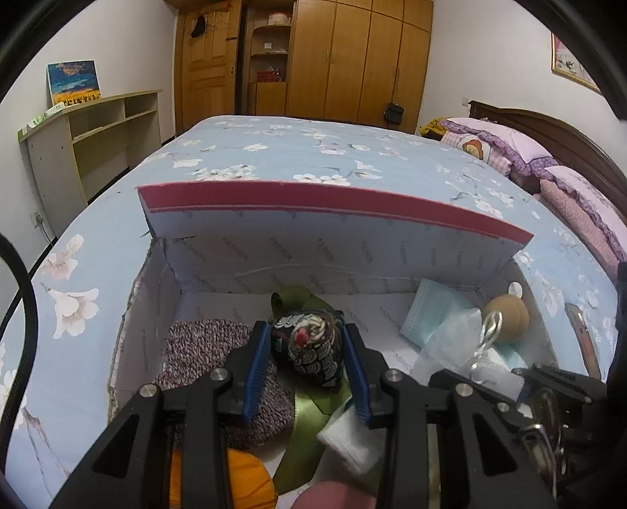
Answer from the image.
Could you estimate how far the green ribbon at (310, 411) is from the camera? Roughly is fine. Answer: 10 centimeters.
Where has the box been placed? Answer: It is on a bed with a light blue floral cover.
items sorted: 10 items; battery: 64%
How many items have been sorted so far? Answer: 10 items
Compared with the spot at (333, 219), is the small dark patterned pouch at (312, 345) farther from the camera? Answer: No.
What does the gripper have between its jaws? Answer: a small dark patterned pouch
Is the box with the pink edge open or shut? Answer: open
